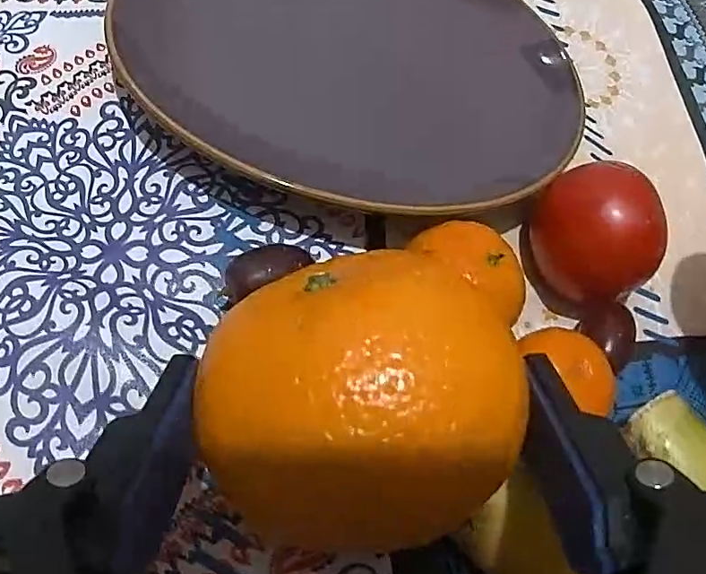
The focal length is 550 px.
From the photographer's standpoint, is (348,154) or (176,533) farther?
(348,154)

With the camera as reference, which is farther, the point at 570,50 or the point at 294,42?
the point at 570,50

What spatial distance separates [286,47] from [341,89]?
0.030 meters

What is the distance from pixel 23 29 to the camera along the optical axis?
17.8 centimetres

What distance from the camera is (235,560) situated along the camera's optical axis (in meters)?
0.109

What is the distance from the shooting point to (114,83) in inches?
6.88

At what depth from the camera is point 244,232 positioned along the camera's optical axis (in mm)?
155

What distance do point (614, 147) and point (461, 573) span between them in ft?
0.600

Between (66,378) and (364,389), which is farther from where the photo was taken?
(66,378)

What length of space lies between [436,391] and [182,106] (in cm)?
11.4

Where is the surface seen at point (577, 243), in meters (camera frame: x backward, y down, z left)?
(-0.156, -0.012, -0.068)

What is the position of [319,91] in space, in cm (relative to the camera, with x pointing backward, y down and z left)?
(-19.0, -7.0, 1.2)

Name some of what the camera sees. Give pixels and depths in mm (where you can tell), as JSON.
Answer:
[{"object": "red tomato", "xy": [599, 231], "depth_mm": 153}, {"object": "dark purple plate", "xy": [344, 65], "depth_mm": 201}, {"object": "patchwork cloth", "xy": [21, 218], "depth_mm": 144}, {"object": "dark plum", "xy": [268, 267]}]

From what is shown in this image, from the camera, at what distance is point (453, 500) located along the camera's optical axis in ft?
0.295

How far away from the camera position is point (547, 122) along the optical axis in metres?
0.199

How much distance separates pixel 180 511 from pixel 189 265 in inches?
2.60

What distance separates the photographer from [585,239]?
15.5 centimetres

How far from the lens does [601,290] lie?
0.525 ft
